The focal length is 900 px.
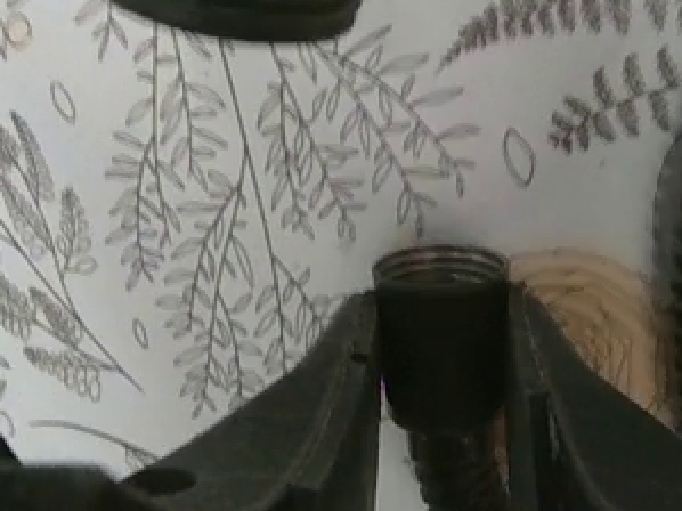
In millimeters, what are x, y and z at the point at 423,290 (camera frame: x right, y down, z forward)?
(13, 5, 135)

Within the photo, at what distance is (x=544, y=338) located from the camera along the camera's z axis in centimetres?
11.9

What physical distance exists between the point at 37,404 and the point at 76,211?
0.04m

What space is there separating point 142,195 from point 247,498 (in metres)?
0.11

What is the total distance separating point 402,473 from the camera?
0.547 ft

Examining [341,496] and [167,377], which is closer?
[341,496]

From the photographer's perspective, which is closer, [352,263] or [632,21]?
[632,21]

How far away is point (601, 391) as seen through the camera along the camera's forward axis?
99 mm

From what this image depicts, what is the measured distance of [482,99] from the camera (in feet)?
0.48

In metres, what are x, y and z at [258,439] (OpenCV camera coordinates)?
(-0.008, 0.018, 0.089)

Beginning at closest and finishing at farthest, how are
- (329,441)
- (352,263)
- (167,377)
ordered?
1. (329,441)
2. (352,263)
3. (167,377)

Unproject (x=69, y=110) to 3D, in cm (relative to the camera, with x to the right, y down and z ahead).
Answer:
(-5.2, -2.8, 17.9)

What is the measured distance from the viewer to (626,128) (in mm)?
137

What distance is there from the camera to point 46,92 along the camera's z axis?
0.18 m

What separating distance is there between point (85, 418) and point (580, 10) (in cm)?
12.9

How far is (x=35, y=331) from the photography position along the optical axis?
0.19 meters

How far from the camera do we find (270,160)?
0.16 meters

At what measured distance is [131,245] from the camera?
0.18 meters

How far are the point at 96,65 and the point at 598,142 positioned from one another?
95 mm

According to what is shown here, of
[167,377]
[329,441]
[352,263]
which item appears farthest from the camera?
[167,377]

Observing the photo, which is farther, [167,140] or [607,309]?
[167,140]

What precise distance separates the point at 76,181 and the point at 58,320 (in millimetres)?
30
